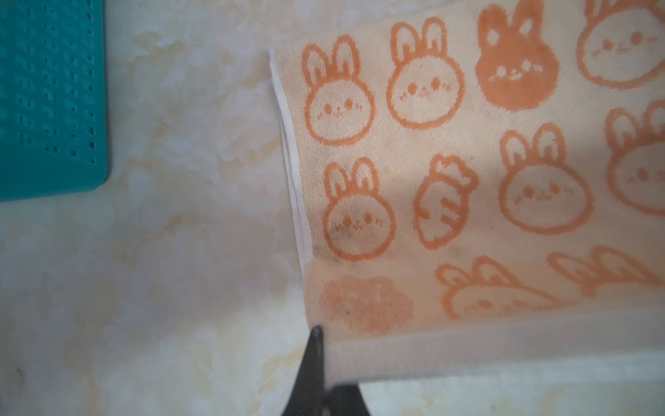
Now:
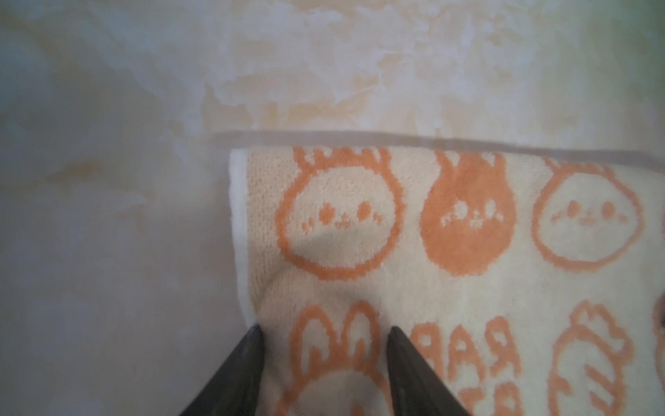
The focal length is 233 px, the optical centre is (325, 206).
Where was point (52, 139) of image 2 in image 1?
[163, 209]
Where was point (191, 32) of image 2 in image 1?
[204, 131]
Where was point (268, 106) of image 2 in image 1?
[251, 153]
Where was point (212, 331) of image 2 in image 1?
[255, 285]
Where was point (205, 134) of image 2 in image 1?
[225, 181]
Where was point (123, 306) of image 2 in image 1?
[212, 280]
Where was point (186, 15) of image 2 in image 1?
[199, 123]
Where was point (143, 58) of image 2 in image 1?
[187, 154]
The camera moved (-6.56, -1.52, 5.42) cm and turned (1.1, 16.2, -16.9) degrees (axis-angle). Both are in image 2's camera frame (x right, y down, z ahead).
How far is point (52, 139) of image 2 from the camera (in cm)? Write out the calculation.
In image 1: (163, 209)
Lens distortion: small
Without the rotation = (163, 209) rotated by (-1.1, -16.2, 16.9) degrees = (47, 142)
Parallax in x = 47 - 52 = -5 px, too small to triangulate
Depth by eye ~ 9.1 cm
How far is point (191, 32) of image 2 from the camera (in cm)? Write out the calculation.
In image 1: (204, 131)
Lens distortion: small, but non-square pixels can throw off triangulation
Depth by eye ~ 10.1 cm
